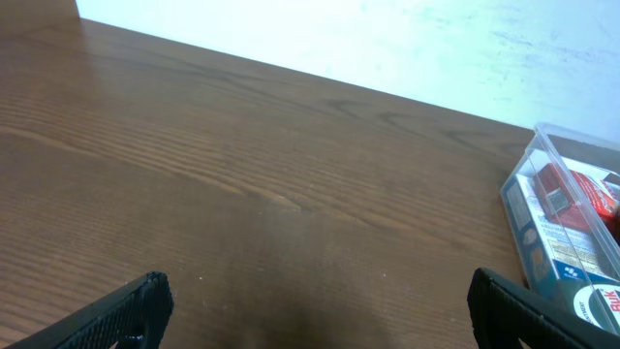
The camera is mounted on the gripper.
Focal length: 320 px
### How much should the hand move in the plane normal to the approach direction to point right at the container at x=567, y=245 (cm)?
Right by 25.0 cm and down by 12.4 cm.

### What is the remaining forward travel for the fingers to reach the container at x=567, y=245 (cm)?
17.4 cm.

